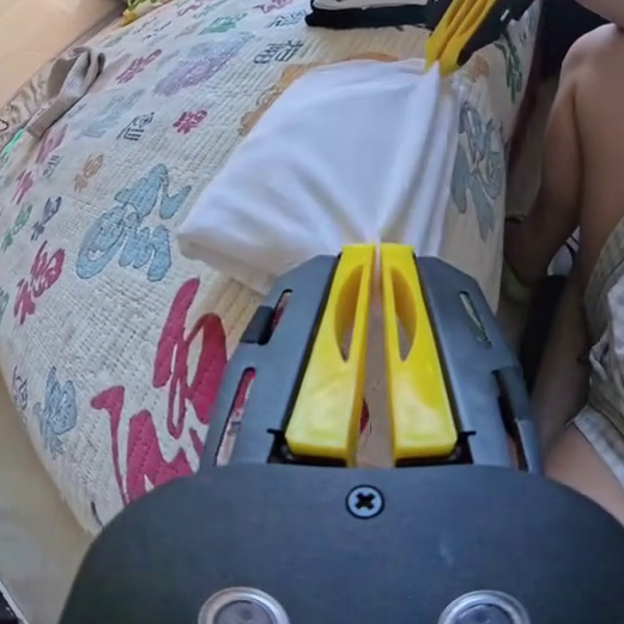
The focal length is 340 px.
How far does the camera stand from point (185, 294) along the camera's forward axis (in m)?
0.294

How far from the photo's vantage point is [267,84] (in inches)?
16.02

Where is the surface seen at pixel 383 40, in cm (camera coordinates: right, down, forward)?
(9.3, -39.6, 37.6)

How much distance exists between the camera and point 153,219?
0.364m

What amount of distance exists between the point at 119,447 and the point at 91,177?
437mm

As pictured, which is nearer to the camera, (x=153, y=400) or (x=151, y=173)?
(x=153, y=400)

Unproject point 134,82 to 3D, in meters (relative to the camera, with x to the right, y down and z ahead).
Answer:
(-0.443, -0.494, 0.608)

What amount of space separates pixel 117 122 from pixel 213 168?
355 millimetres

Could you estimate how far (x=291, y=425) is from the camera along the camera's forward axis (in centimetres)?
7.3

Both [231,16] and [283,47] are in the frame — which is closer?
[283,47]

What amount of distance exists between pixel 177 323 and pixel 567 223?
0.667 meters

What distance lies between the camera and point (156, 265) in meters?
0.329

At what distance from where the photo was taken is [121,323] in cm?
31.0

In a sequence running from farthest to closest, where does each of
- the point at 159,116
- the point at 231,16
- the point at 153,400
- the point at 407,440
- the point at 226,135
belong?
the point at 231,16 > the point at 159,116 > the point at 226,135 > the point at 153,400 > the point at 407,440

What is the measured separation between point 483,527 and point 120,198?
505 mm

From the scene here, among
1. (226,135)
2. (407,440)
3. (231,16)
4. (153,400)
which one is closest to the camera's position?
(407,440)

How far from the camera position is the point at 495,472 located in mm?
52

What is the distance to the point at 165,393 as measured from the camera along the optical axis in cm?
24.8

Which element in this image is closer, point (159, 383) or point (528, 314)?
point (159, 383)

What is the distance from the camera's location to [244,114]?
0.388m

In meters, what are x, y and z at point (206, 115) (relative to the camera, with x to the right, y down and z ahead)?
(-0.164, -0.270, 0.420)

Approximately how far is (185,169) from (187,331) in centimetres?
22.6

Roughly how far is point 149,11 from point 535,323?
6.512 feet
